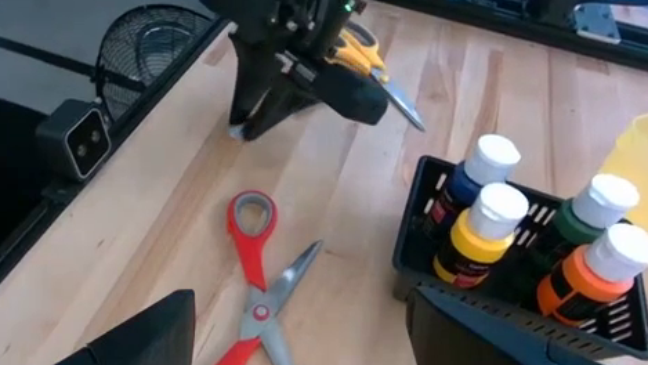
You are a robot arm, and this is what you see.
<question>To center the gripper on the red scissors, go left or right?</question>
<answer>left</answer>
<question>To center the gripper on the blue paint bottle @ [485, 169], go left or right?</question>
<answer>right</answer>
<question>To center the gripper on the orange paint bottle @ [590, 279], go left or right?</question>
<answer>right</answer>
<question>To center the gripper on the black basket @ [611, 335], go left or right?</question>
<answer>right</answer>
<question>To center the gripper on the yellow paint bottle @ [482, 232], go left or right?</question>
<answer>right</answer>
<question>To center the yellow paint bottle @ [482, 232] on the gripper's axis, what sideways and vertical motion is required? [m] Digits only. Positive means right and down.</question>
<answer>[0.110, 0.031]</answer>
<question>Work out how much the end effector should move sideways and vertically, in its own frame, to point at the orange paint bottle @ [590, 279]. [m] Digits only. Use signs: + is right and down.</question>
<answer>[0.171, 0.055]</answer>
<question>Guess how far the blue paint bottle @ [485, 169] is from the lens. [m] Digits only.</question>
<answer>0.276</answer>
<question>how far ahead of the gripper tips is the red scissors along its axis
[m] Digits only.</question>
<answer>0.159</answer>
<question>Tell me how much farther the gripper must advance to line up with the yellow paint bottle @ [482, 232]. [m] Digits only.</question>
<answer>0.143</answer>
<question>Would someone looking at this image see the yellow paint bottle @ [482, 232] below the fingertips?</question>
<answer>no</answer>
